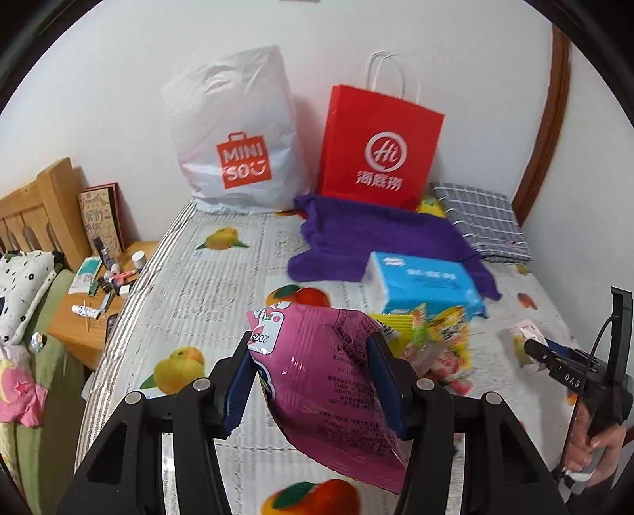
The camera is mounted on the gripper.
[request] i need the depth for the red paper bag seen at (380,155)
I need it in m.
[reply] 0.411
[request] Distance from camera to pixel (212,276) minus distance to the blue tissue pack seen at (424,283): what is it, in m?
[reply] 0.059
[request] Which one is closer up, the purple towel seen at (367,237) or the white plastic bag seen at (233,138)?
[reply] white plastic bag
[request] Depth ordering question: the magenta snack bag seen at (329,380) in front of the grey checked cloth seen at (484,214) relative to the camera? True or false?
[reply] true
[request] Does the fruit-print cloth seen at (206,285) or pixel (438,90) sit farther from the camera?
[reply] pixel (438,90)
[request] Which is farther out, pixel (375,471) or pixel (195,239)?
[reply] pixel (195,239)
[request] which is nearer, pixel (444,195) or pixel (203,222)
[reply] pixel (203,222)
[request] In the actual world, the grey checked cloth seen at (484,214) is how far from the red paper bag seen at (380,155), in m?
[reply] 0.367
